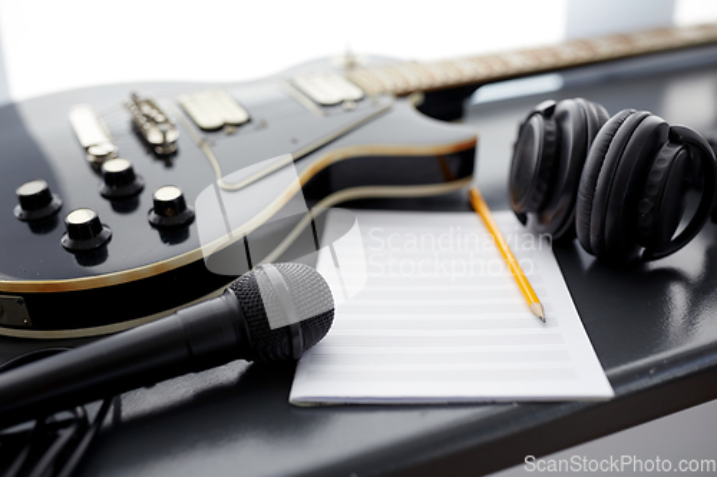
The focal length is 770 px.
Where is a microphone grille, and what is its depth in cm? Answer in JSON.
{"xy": [303, 301], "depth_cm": 48.5}
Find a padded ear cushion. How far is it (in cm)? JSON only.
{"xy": [592, 176], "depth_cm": 52.9}
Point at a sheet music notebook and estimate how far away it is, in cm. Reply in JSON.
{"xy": [445, 320], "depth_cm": 54.1}
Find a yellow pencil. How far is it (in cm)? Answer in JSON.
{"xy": [506, 254], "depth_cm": 59.7}
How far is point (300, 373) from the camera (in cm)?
50.5
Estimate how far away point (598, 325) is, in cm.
53.5
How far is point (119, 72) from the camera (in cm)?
89.4
